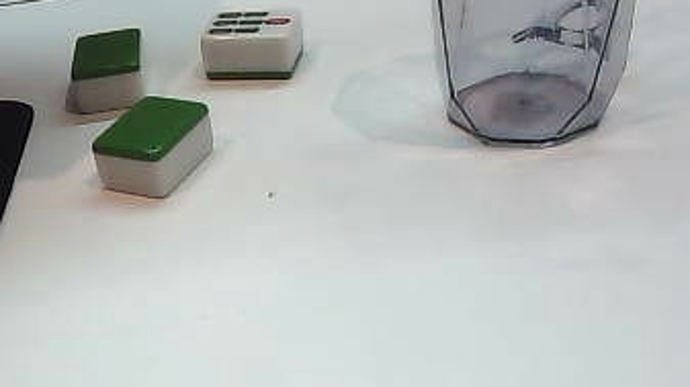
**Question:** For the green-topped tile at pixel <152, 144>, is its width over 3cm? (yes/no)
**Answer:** Yes.

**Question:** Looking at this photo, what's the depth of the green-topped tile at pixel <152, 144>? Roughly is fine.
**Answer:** 0.37m.

